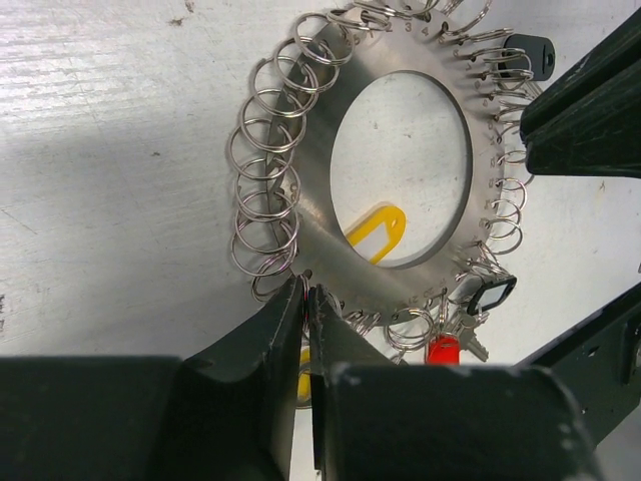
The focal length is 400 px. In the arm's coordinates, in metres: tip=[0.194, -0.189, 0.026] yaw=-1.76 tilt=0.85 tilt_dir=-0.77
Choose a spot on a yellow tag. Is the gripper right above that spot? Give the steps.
Yellow tag: pixel (379, 232)
Where the gripper would land: (287, 280)
Offset right in the image ≈ 0.045 m
Offset up in the image ≈ 0.017 m
Image right, in the arm's axes = (cos(yaw), sin(yaw)) = (cos(-1.76), sin(-1.76)) = (-0.188, -0.982)
Image up, in the arm's axes = (-sin(yaw), cos(yaw)) = (0.982, -0.188)
Move = offset right × image right + offset up × image up = 0.045 × (-0.188, -0.982) + 0.017 × (0.982, -0.188) = (0.008, -0.047) m
Goal = tip + move = (0.194, -0.189) + (0.008, -0.047) = (0.202, -0.236) m
Distance to move = √(0.008² + (-0.047)²) = 0.048 m
Lined up (within 0.02 m)? 0.048 ≥ 0.02, so no
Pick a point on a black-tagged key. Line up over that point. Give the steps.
Black-tagged key: pixel (539, 47)
Where the gripper would land: (287, 280)
Offset right in the image ≈ 0.145 m
Offset up in the image ≈ 0.108 m
Image right, in the arm's axes = (cos(yaw), sin(yaw)) = (cos(-1.76), sin(-1.76)) = (-0.188, -0.982)
Image up, in the arm's axes = (-sin(yaw), cos(yaw)) = (0.982, -0.188)
Move = offset right × image right + offset up × image up = 0.145 × (-0.188, -0.982) + 0.108 × (0.982, -0.188) = (0.079, -0.163) m
Goal = tip + move = (0.194, -0.189) + (0.079, -0.163) = (0.273, -0.352) m
Distance to move = √(0.079² + (-0.163)²) = 0.181 m
Lined up before the move (within 0.02 m)? 0.181 ≥ 0.02, so no
